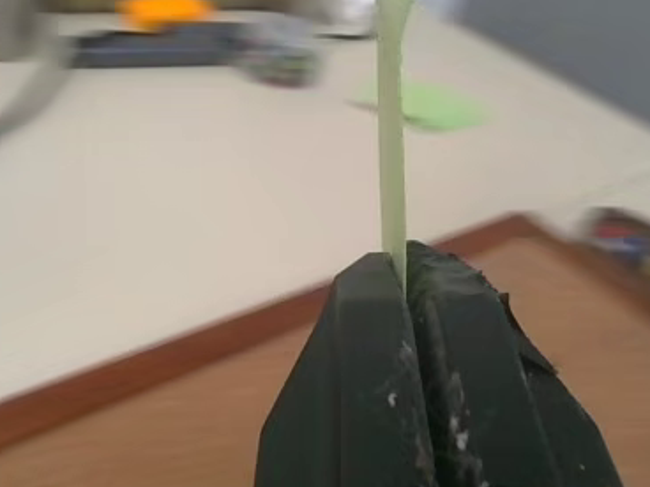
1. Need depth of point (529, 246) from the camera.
roughly 38.5 cm
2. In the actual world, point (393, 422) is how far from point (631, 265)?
roughly 38.1 cm
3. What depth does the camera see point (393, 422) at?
roughly 6.1 cm
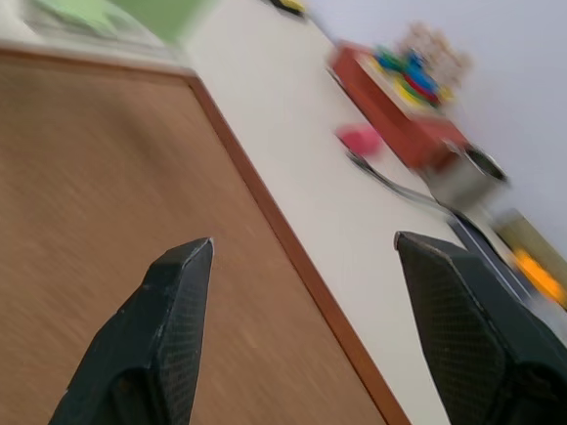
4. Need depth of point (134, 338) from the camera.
roughly 6.2 cm
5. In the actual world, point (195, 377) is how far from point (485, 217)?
roughly 59.6 cm
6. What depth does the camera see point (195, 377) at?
roughly 8.1 cm
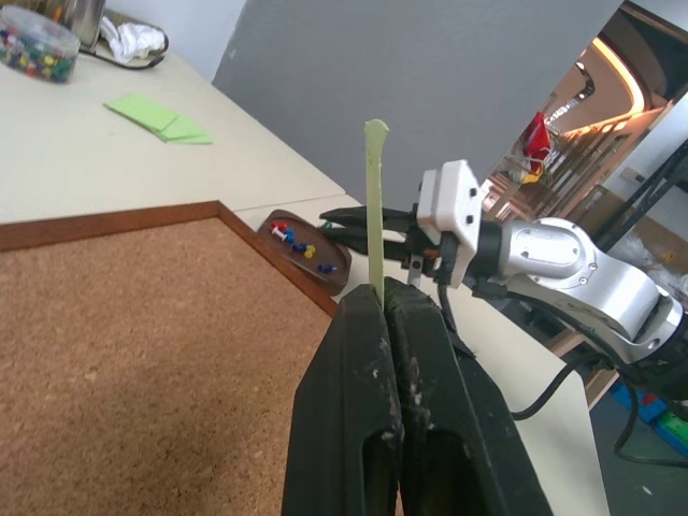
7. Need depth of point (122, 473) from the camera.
roughly 14.9 cm
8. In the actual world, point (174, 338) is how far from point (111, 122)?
roughly 29.3 cm
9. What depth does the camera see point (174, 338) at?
roughly 21.1 cm
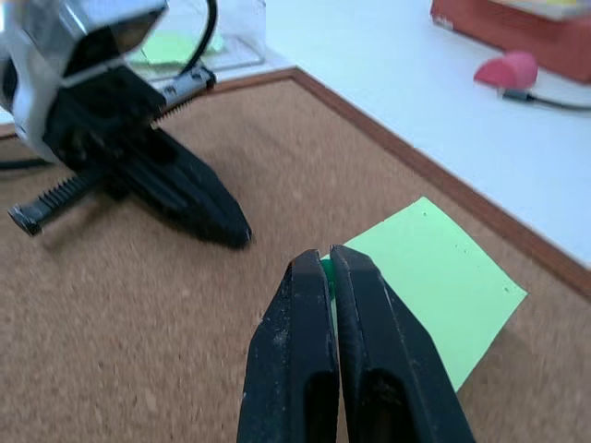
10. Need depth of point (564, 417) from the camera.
roughly 13.3 cm
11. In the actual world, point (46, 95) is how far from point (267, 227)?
roughly 11.8 cm
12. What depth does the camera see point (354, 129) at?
roughly 27.2 cm
